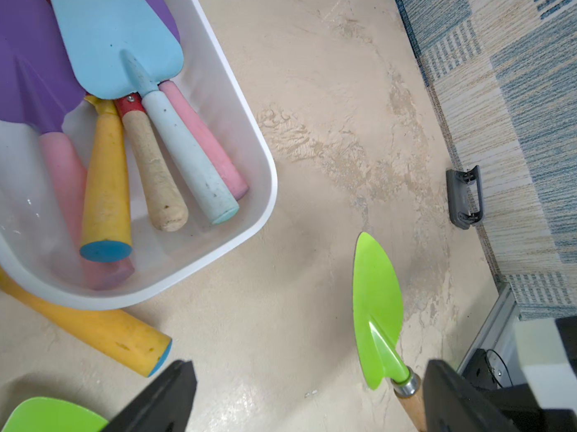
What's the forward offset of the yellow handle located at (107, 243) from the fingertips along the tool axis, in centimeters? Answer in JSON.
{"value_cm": 7.3}
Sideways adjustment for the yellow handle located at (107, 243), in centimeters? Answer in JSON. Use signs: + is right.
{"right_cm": -11.6}
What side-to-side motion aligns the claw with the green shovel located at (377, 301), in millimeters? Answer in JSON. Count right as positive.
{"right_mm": 52}
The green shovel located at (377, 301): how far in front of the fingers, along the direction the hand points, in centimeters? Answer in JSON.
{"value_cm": 10.2}
